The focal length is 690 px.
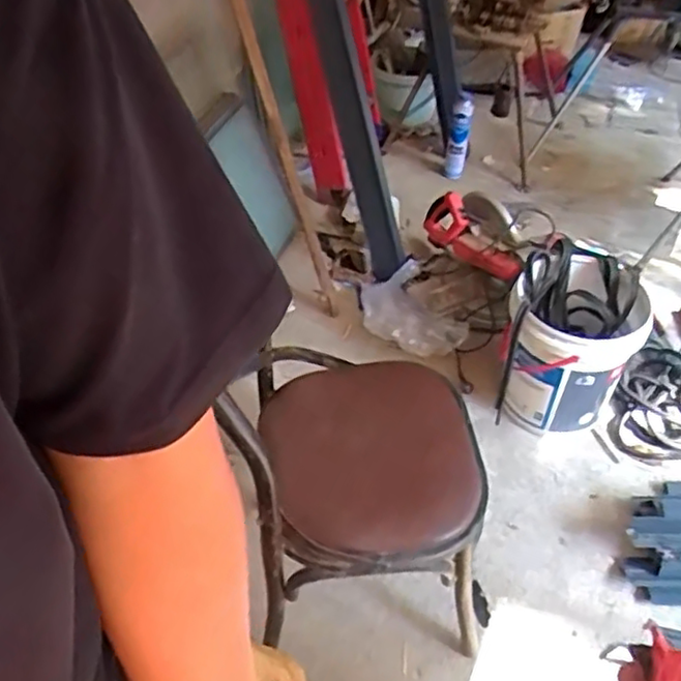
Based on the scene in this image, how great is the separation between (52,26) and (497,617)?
4.977 feet

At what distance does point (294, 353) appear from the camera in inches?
52.69

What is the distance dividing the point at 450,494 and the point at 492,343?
0.950m

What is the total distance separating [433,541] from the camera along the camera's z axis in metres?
1.071

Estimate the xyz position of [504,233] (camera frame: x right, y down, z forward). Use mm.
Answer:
(453, -296, 1905)

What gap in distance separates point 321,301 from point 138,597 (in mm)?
1760

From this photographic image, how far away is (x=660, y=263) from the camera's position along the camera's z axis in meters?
2.251

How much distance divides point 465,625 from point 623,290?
0.853m

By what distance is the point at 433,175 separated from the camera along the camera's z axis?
2687 mm

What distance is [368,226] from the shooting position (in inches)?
84.27

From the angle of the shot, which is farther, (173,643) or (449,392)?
(449,392)

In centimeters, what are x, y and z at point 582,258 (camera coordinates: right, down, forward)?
(60.1, -20.5, 171.5)

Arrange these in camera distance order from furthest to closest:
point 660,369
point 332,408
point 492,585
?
point 660,369 → point 492,585 → point 332,408

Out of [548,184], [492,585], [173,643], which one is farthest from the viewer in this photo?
[548,184]

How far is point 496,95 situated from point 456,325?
121.7 centimetres

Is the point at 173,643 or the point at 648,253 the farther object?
the point at 648,253

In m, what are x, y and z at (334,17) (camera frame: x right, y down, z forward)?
(-0.015, -0.841, 1.794)

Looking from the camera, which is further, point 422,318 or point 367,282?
point 367,282

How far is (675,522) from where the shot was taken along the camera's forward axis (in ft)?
4.731

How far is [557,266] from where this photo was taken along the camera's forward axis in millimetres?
1698

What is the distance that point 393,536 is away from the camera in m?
1.075

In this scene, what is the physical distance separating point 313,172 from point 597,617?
67.23 inches

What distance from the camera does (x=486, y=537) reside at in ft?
5.214
